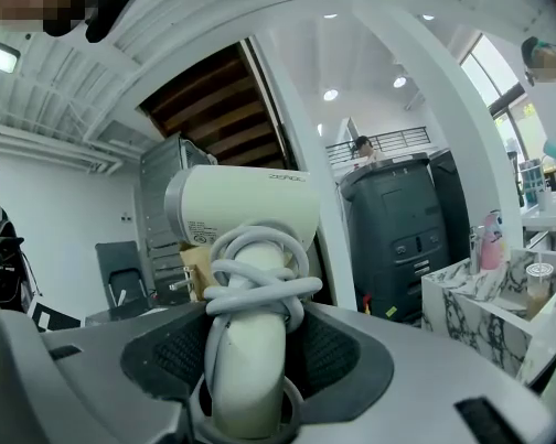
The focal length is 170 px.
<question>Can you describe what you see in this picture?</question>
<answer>A cream-coloured hair dryer with its grey cord wrapped around the handle is close to the camera, in a bright white room with a large dark bin, tall grey cabinets and a marble-patterned box on the right.</answer>
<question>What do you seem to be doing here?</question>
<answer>I seem to be picking up or handling a hair dryer with its cord wrapped around it.</answer>
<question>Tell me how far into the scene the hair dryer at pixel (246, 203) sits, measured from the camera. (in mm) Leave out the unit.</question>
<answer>107</answer>
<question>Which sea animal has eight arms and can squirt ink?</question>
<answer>An octopus</answer>
